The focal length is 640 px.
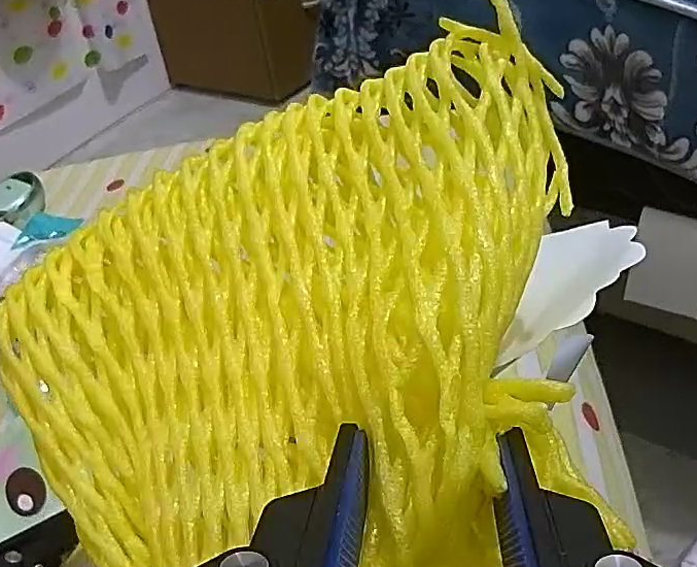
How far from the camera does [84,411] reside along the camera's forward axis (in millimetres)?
144

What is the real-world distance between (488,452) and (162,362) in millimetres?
78

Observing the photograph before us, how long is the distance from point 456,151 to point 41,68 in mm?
1589

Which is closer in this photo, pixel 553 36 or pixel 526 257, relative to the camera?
pixel 526 257

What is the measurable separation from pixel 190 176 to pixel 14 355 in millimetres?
69

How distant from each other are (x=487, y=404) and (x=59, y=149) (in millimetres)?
1682

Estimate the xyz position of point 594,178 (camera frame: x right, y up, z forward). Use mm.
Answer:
(233, 101, 570)

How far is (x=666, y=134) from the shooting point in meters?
0.48

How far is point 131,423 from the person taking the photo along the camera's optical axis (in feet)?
0.46

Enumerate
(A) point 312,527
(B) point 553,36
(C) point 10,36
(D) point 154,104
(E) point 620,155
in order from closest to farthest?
(A) point 312,527
(B) point 553,36
(E) point 620,155
(C) point 10,36
(D) point 154,104

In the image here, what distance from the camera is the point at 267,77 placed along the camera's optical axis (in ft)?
4.93

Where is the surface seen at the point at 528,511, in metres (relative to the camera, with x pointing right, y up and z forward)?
(0.026, -0.034, 0.087)

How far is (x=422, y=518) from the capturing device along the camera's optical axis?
10.6 cm

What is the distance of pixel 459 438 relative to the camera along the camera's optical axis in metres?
0.11

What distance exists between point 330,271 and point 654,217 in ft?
1.66

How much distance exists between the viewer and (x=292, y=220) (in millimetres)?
146

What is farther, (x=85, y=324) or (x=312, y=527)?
(x=85, y=324)

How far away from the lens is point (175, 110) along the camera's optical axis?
64.46 inches

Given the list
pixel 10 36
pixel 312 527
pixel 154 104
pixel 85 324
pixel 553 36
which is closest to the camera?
pixel 312 527

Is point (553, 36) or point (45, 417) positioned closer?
point (45, 417)

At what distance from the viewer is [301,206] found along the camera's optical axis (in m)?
0.15

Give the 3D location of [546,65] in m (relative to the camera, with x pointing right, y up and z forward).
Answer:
(0.167, 0.190, 0.508)

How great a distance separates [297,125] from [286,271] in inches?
1.70
